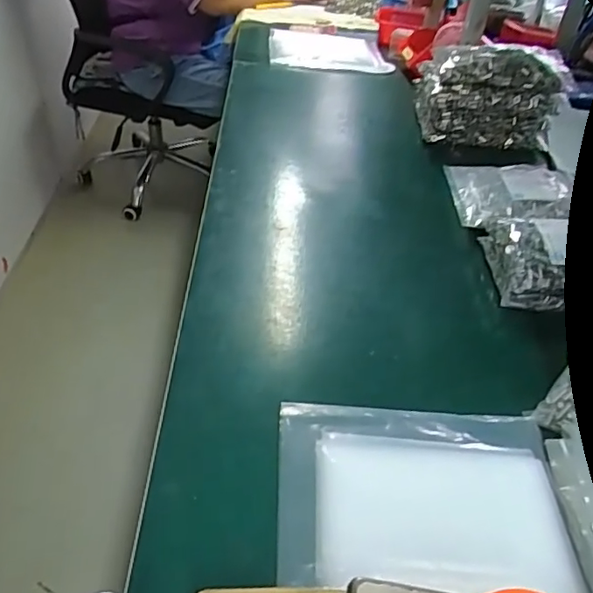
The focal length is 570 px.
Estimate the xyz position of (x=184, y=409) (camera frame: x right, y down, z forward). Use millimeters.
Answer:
(-112, 112, 566)

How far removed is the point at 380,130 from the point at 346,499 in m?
0.767

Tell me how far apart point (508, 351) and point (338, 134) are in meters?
0.522

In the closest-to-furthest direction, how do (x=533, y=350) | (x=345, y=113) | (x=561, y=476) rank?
(x=561, y=476), (x=533, y=350), (x=345, y=113)

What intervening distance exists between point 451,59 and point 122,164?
1542 millimetres

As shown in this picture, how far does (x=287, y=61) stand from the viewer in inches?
48.82

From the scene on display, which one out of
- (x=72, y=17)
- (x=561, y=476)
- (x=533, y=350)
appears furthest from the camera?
(x=72, y=17)

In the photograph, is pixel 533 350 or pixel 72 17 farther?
pixel 72 17

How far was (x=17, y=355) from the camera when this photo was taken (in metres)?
1.702

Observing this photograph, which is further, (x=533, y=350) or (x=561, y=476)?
(x=533, y=350)

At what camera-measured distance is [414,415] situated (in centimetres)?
55.5

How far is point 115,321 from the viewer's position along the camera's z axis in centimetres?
188.6

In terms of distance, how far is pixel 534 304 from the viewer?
69.0 centimetres

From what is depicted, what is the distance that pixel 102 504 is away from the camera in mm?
1445

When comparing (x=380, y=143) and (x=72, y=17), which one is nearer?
(x=380, y=143)

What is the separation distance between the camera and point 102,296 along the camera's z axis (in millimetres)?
1933

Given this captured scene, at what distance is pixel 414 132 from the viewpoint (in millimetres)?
1049

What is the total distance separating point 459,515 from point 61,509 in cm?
123.6

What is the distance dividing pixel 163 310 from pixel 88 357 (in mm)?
301

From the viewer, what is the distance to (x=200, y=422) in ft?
1.818

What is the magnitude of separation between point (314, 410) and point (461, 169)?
54.4cm

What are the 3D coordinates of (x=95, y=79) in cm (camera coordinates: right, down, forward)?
(-64.9, -70.3, 184.4)

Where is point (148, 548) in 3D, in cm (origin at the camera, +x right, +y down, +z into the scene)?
(-11.9, 20.3, 45.8)
